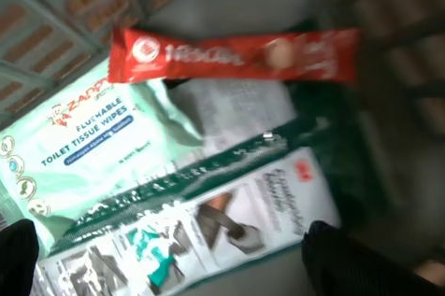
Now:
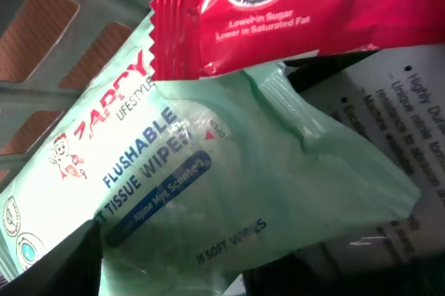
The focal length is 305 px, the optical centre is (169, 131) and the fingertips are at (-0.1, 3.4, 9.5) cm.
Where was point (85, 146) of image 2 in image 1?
[72, 110]
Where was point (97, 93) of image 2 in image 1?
[83, 87]
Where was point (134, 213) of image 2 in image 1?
[90, 143]
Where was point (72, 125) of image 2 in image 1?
[66, 100]
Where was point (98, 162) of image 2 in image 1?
[78, 118]
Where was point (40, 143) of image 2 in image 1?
[32, 108]
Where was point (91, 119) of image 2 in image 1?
[79, 99]
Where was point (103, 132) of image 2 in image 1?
[85, 104]
